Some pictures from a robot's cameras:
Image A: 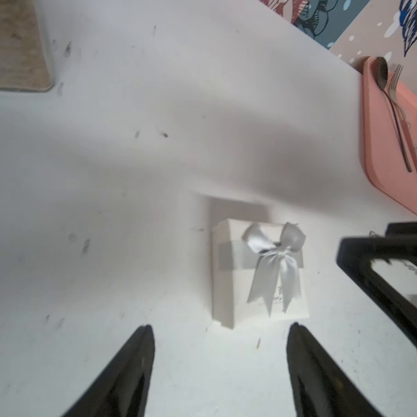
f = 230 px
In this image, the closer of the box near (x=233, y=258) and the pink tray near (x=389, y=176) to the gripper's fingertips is the box.
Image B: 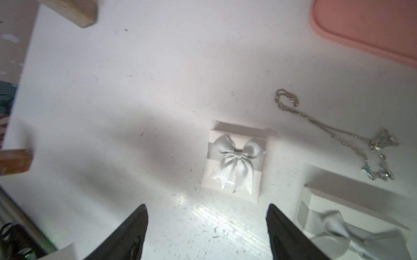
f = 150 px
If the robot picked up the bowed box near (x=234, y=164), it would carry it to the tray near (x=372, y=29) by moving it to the right in the frame.
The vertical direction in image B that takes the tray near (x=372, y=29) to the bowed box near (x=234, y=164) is down.
